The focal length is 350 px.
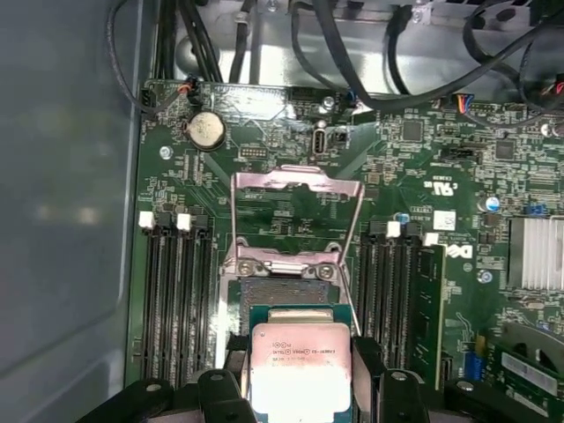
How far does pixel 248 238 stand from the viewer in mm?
210

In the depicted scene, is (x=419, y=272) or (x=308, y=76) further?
(x=308, y=76)

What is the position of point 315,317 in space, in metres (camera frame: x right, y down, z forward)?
(0.016, 0.046, 0.157)

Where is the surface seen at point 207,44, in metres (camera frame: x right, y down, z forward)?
(-0.046, -0.109, 0.220)

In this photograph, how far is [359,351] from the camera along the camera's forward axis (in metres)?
0.134

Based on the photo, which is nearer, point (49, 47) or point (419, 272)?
point (49, 47)

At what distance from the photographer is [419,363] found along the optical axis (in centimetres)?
19.6

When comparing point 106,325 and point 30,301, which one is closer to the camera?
point 30,301

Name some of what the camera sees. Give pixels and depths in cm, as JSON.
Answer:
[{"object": "motherboard", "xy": [423, 176], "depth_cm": 21.4}, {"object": "open socket", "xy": [286, 293], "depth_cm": 20.4}]

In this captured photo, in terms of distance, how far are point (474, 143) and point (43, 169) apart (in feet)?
0.735

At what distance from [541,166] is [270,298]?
0.611 feet

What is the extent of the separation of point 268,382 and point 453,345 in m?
0.128

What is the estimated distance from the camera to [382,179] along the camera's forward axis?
0.700 ft

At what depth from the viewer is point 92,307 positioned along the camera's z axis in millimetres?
170

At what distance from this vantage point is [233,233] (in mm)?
203

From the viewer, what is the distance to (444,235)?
0.213 m

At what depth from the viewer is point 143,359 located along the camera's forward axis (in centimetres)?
20.5

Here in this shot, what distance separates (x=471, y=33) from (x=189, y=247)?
208 mm
